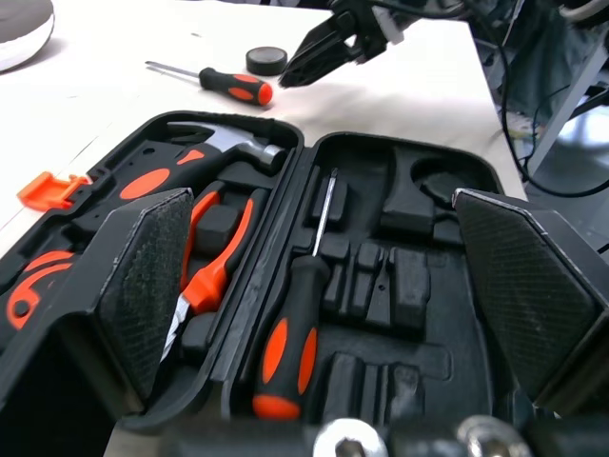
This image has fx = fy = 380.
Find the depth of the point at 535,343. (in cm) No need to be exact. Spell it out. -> seven centimetres
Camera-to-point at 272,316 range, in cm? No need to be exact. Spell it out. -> nineteen centimetres
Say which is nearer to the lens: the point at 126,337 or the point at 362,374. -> the point at 126,337
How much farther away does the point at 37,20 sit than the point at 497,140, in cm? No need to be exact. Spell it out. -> nine centimetres
